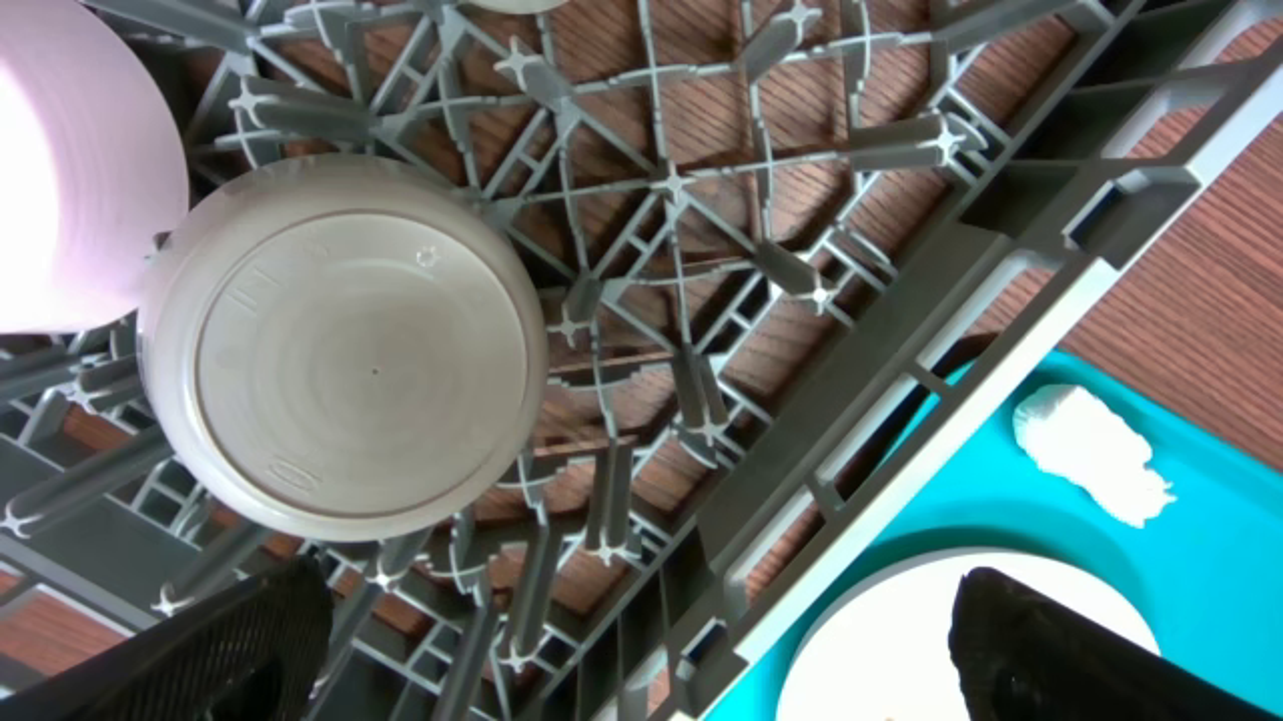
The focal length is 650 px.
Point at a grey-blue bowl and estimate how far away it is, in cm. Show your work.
Pixel: (343, 351)
Endpoints: (253, 170), (430, 523)
Apparent size = √((430 − 253)² + (523 − 170)²) = 395 px
True size ≈ 11.1 cm
Distance from the camera = focal length × true size ÷ apparent size = 650 × 11.1 ÷ 395 = 18.3 cm
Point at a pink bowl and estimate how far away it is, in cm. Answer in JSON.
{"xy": [59, 163], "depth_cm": 18.8}
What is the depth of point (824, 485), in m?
0.23
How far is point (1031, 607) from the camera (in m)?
0.08
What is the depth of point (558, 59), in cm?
25.2
